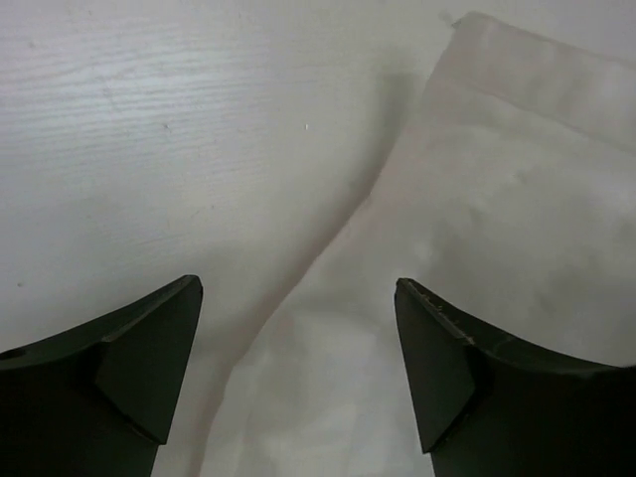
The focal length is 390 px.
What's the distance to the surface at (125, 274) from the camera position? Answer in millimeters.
It's about 220 millimeters away.
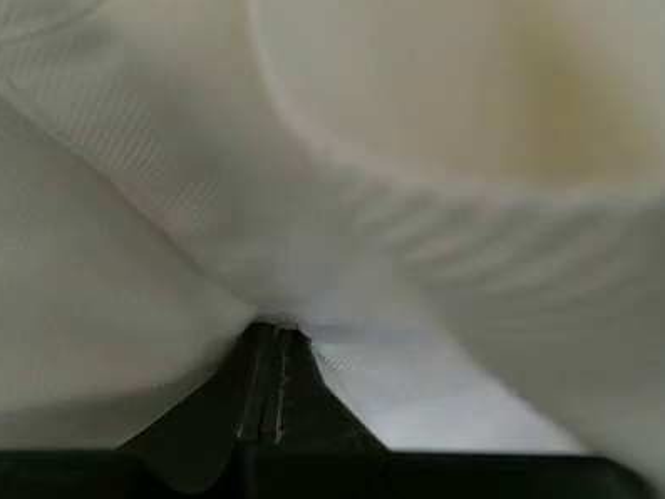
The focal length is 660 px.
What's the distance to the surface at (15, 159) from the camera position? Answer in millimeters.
It's about 97 millimeters away.
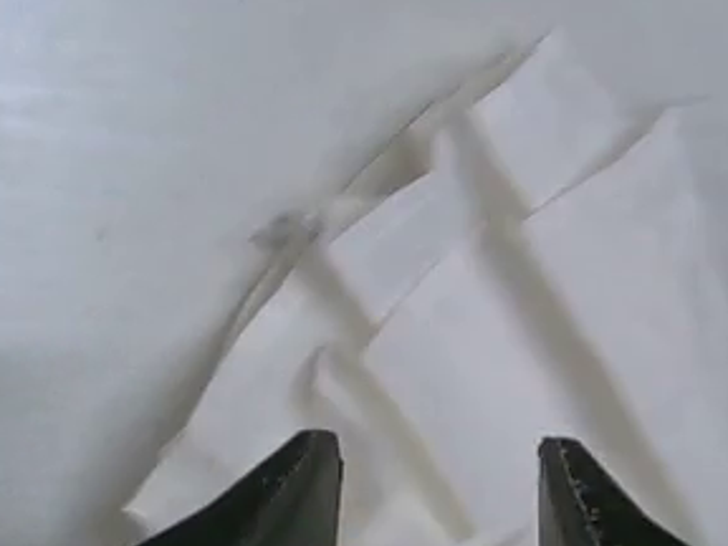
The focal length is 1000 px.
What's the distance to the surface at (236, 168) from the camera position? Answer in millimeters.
It's about 281 millimeters away.
